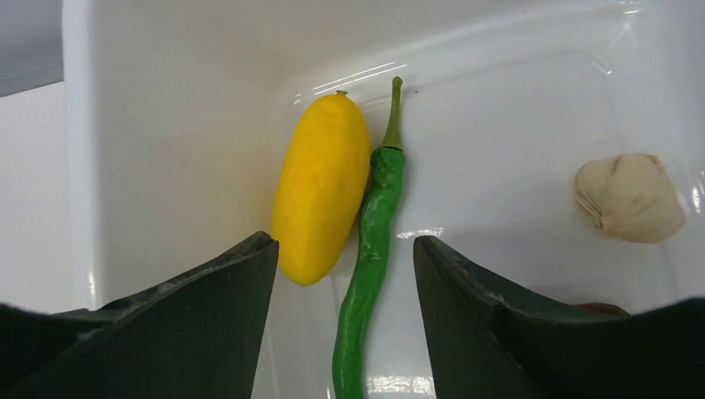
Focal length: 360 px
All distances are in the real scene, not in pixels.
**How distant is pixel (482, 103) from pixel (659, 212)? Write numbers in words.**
Eleven centimetres.

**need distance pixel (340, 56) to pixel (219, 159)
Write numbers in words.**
Eleven centimetres.

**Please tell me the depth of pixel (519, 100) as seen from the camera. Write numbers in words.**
Twenty-three centimetres.

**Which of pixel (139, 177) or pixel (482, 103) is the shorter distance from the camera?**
Pixel (139, 177).

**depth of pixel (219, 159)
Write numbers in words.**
Twenty-one centimetres.

